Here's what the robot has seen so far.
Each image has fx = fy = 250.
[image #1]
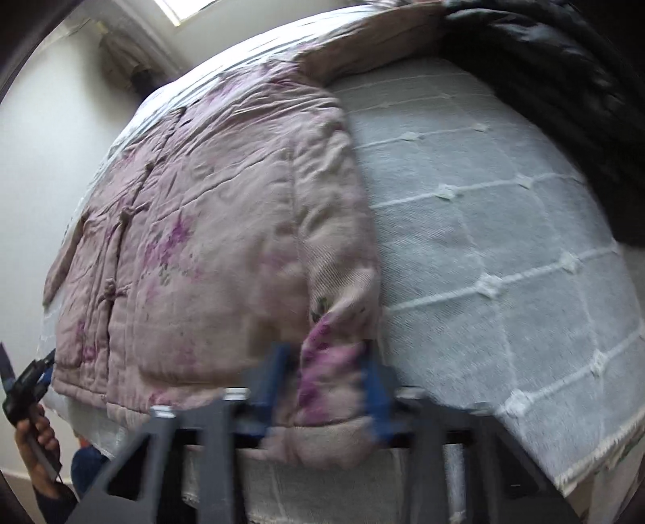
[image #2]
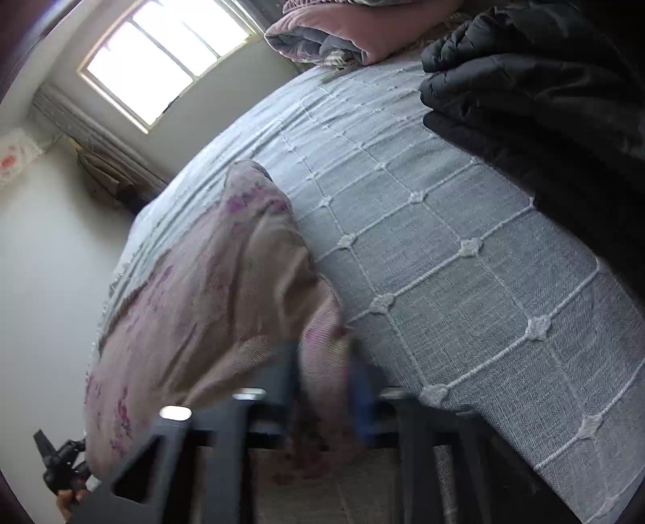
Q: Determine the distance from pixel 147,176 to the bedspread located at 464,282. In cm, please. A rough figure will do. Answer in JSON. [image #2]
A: {"estimate_cm": 255}
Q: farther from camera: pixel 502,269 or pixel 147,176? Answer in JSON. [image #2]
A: {"estimate": "pixel 147,176"}
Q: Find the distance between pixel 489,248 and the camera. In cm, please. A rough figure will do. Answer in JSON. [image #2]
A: {"estimate_cm": 14}
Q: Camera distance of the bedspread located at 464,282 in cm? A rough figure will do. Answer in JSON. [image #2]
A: {"estimate_cm": 14}
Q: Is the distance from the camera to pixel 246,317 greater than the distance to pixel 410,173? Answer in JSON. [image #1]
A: {"estimate": false}
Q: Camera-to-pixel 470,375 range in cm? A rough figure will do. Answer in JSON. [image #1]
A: {"estimate_cm": 11}
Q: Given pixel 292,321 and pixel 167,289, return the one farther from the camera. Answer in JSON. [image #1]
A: {"estimate": "pixel 167,289"}
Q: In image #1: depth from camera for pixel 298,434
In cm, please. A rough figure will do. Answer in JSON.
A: {"estimate_cm": 10}
